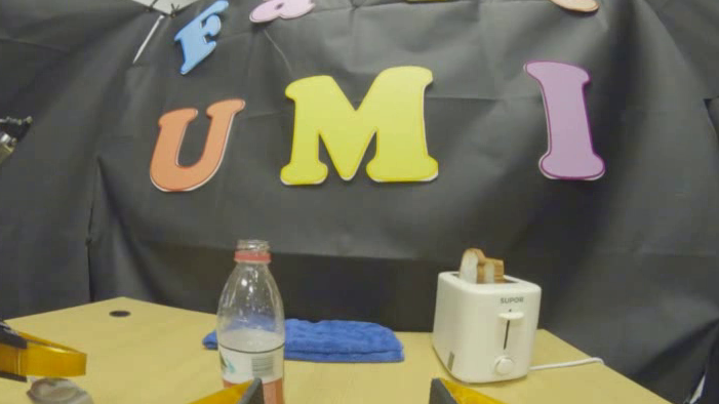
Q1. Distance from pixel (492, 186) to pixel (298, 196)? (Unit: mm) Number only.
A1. 431

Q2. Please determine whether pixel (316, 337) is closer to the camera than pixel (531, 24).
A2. Yep.

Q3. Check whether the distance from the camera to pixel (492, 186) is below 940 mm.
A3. Yep.

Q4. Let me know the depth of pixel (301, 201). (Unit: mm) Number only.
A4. 757

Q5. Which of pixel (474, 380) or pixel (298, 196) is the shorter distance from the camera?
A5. pixel (474, 380)

